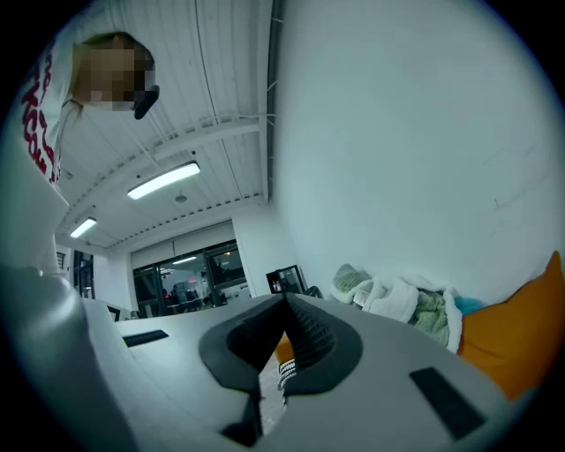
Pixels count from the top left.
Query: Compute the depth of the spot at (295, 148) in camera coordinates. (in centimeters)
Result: ~109.8 centimeters.
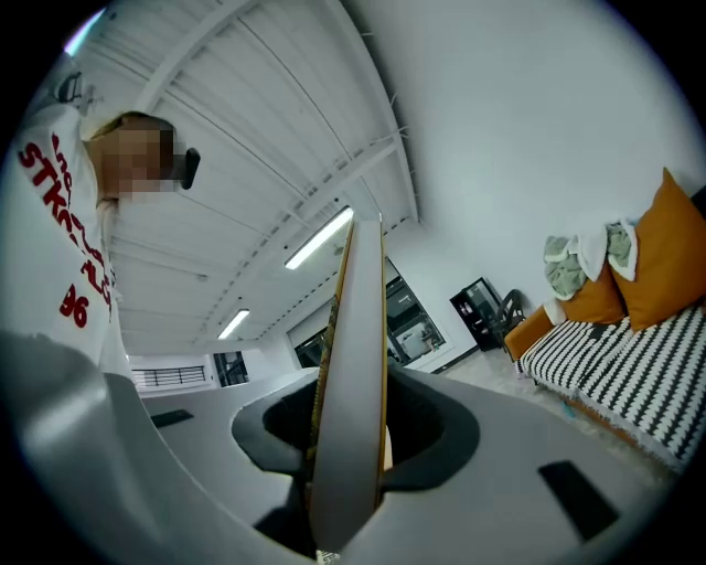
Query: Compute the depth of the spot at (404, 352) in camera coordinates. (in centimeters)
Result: ~326.8 centimeters.
